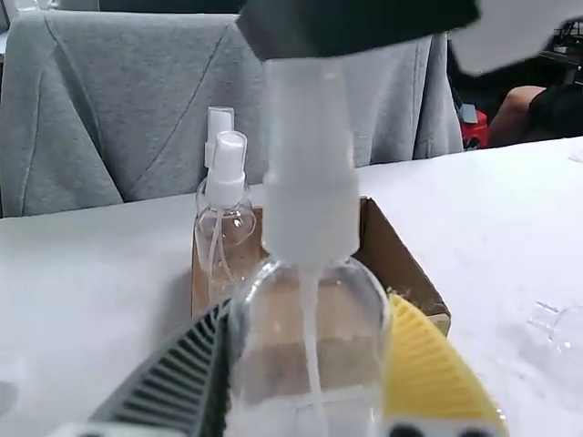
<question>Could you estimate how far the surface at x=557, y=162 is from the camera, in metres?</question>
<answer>0.612m</answer>
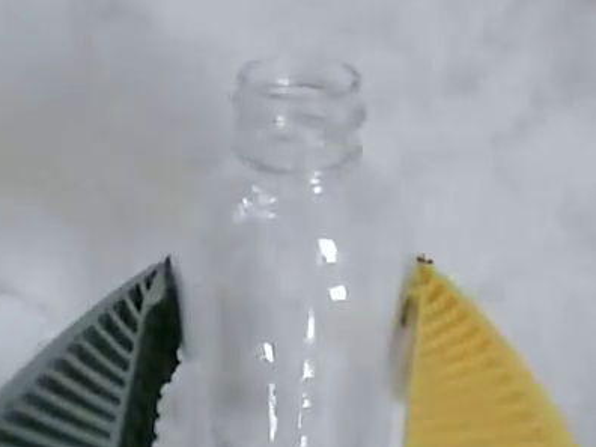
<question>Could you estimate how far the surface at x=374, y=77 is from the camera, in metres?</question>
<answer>0.170m</answer>
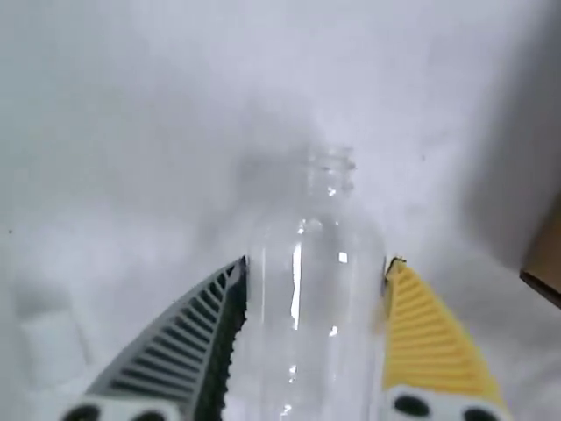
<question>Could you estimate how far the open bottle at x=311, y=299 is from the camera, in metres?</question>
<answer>0.141m</answer>
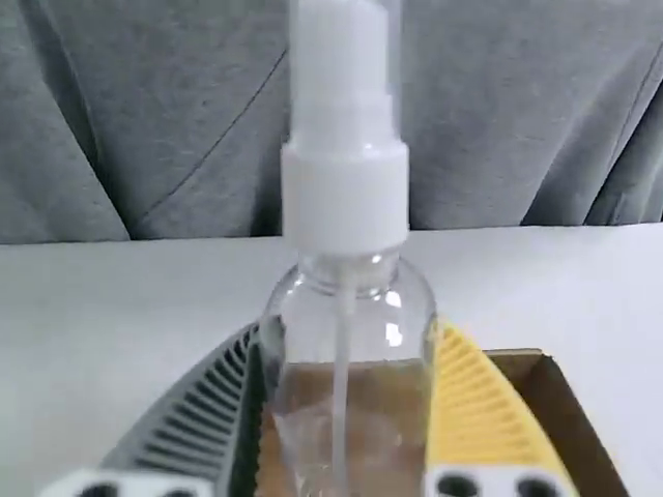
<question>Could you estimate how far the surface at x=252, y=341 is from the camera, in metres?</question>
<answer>0.118m</answer>
